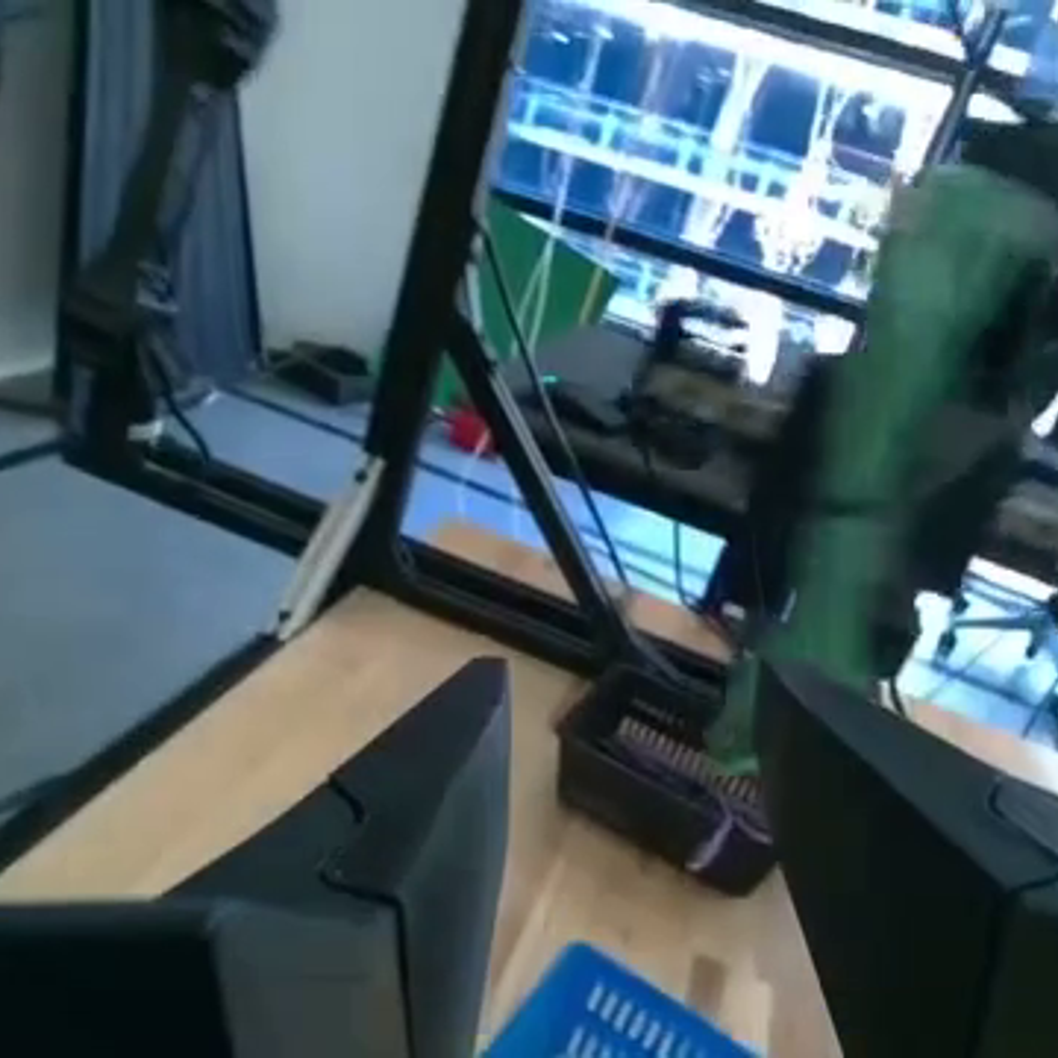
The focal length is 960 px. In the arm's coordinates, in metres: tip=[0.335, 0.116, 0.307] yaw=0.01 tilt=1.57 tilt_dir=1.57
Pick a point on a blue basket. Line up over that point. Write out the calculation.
Blue basket: pixel (592, 1015)
Spot straight below the gripper: below the picture
Offset right in the picture ≈ 0.085 m
Offset up in the picture ≈ 0.219 m
Picture right, in the arm's axes = (cos(yaw), sin(yaw)) = (cos(0.01), sin(0.01)) = (1.000, 0.010)
Picture up, in the arm's axes = (-sin(yaw), cos(yaw)) = (-0.010, 1.000)
Move = offset right · picture right + offset up · picture up = 0.085 · (1.000, 0.010) + 0.219 · (-0.010, 1.000) = (0.083, 0.220) m
New position = tip + move = (0.335, 0.116) + (0.083, 0.220) = (0.418, 0.336) m
Length of the move = √(0.083² + 0.220²) = 0.235 m
Lined up to begin with (within 0.02 m)? 0.235 ≥ 0.02, so no
